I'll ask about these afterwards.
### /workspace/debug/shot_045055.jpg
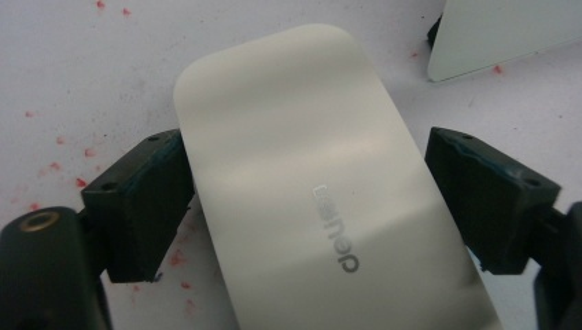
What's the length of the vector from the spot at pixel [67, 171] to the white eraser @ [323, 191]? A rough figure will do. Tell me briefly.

Around 9 centimetres, point to point.

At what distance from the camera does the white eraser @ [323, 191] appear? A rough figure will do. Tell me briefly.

I'd say 8 centimetres.

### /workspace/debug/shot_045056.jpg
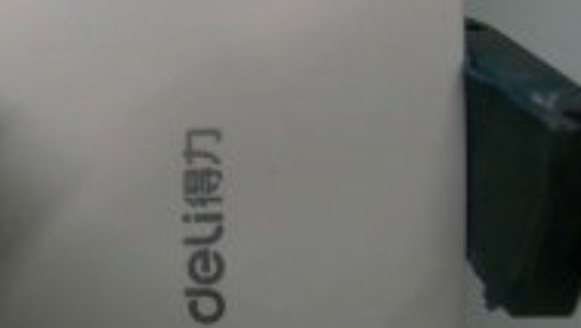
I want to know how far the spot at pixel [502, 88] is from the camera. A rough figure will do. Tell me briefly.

9 centimetres.

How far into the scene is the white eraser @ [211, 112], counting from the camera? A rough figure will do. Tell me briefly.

Roughly 9 centimetres.

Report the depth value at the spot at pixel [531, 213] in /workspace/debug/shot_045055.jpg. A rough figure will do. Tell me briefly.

It's roughly 6 centimetres from the lens.

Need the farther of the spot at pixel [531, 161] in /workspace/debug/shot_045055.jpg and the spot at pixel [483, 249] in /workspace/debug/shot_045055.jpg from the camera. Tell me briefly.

That's the spot at pixel [531, 161] in /workspace/debug/shot_045055.jpg.

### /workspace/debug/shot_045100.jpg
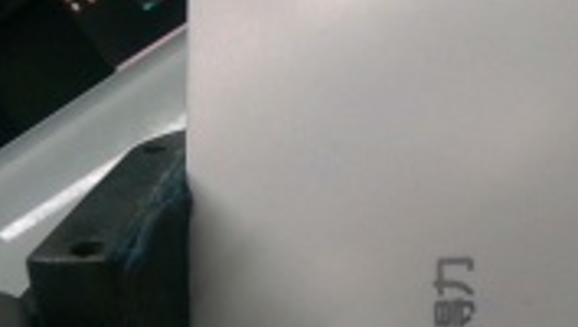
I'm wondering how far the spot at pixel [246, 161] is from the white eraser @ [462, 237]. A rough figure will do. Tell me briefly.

Approximately 3 centimetres.

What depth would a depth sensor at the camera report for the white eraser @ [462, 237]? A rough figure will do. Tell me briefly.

Roughly 9 centimetres.

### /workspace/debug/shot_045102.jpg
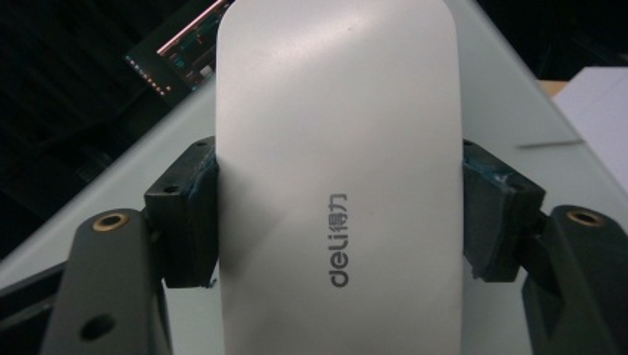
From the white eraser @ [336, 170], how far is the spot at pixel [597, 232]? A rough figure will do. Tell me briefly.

Around 6 centimetres.

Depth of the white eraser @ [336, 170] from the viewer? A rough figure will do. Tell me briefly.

Roughly 9 centimetres.

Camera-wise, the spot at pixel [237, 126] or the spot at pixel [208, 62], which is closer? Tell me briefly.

That's the spot at pixel [237, 126].

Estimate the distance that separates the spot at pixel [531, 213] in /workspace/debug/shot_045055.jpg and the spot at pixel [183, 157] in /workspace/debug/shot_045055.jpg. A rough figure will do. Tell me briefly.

My estimate is 9 centimetres.

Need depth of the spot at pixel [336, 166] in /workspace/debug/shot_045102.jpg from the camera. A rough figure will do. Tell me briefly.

9 centimetres or so.

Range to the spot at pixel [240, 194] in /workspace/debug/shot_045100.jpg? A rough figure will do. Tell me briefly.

Close to 10 centimetres.

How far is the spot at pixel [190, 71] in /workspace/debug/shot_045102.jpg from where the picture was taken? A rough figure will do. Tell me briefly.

Its depth is about 116 centimetres.

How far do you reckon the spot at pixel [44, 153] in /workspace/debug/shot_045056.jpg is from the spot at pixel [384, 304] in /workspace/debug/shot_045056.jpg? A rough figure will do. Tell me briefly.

It comes to 5 centimetres.

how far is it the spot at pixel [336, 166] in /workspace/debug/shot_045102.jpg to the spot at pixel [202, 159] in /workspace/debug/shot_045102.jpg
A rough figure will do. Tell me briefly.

About 4 centimetres apart.

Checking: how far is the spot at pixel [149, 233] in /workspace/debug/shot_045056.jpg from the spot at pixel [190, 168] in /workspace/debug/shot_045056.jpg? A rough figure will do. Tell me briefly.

Best guess: 1 centimetre.

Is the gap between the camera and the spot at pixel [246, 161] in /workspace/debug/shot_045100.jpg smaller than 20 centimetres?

Yes.

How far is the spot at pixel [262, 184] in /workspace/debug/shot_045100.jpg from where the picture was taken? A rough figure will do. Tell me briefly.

The depth is 10 centimetres.

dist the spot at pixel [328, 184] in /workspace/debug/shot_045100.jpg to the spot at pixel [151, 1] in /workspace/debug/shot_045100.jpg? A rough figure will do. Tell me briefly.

Roughly 121 centimetres in a straight line.

